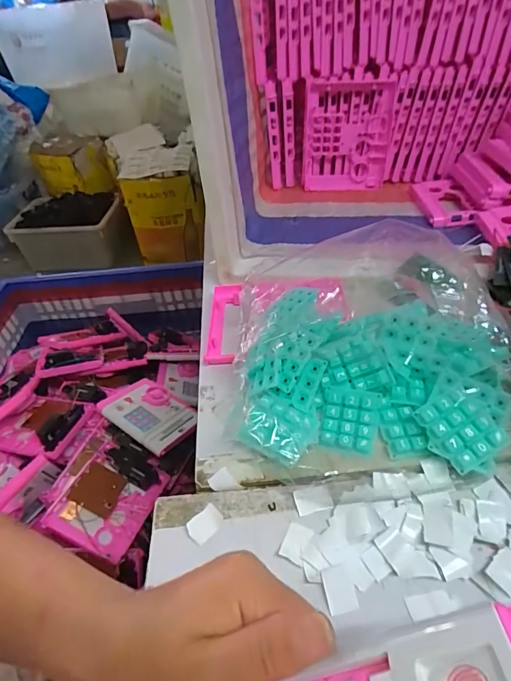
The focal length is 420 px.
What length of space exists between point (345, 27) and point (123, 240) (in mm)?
1426

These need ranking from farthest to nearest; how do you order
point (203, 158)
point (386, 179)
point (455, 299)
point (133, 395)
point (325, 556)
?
point (133, 395) > point (386, 179) > point (203, 158) > point (455, 299) > point (325, 556)

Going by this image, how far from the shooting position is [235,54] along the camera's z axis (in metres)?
0.52

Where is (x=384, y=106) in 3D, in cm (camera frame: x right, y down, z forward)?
(19.9, -36.2, 64.4)

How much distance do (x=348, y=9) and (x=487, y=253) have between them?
15.46 inches

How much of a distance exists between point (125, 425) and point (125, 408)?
3.4cm

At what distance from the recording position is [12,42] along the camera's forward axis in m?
1.78

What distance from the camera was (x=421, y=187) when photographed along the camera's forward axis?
67.7 cm

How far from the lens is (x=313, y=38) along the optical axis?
0.61 metres

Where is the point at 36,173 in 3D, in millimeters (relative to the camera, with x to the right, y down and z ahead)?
(-1061, -807, 2010)

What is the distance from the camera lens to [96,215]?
1774mm

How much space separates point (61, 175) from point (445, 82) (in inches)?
71.11

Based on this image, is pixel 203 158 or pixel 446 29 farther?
pixel 446 29

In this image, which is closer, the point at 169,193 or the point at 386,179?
the point at 386,179

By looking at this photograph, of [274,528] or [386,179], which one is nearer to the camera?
[274,528]

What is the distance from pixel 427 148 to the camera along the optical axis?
67.4 centimetres

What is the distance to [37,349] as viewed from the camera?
102.9 centimetres

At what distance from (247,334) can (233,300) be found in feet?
0.52

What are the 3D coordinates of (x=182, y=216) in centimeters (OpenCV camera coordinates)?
(-28.9, -49.2, 165.1)

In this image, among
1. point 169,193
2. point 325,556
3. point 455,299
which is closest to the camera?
point 325,556

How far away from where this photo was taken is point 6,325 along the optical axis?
3.543 feet

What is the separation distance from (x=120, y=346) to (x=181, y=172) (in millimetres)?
848

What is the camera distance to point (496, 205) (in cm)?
56.4
